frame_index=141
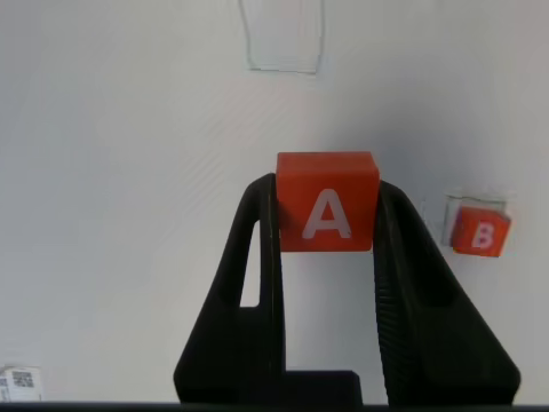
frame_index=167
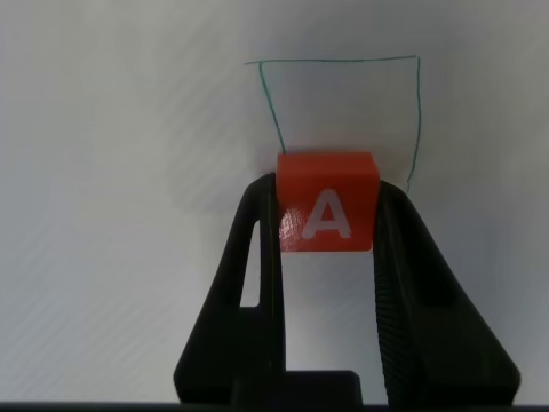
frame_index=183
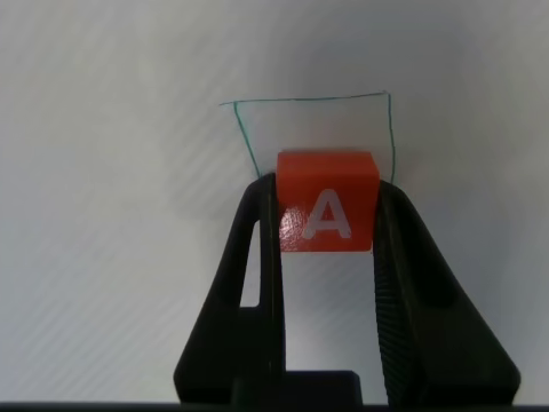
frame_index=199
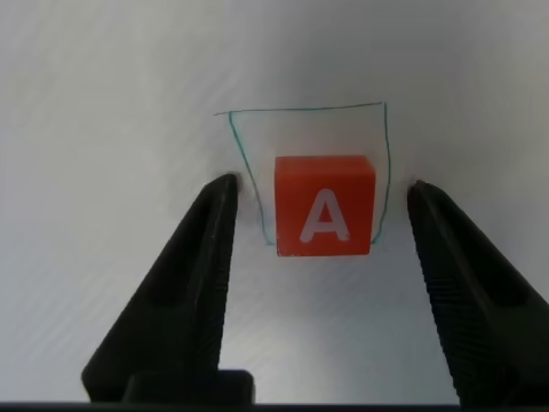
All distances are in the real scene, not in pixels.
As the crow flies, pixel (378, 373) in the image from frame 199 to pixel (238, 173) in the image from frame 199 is 4 inches.
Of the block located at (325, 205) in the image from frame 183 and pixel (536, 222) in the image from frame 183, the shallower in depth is the block located at (325, 205) in the image from frame 183.
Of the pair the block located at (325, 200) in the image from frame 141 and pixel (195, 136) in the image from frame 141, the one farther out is pixel (195, 136) in the image from frame 141.
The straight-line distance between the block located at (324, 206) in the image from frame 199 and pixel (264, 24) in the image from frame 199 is 2 inches.
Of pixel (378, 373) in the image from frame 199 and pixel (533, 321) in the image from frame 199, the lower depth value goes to pixel (533, 321) in the image from frame 199.
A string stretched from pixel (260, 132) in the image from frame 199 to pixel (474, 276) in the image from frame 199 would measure 3 inches.
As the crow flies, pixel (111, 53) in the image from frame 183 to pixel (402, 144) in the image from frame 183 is 4 inches.
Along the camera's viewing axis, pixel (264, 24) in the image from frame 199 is 4 inches out.
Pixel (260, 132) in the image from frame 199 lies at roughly 5 inches from the camera.
